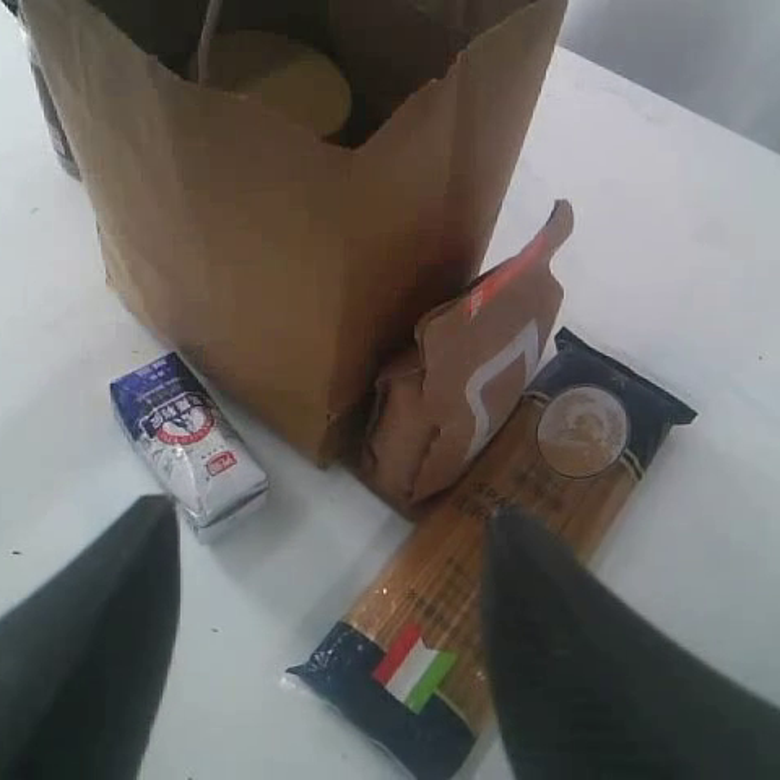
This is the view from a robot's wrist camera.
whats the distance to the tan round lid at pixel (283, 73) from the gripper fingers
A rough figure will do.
~15 inches
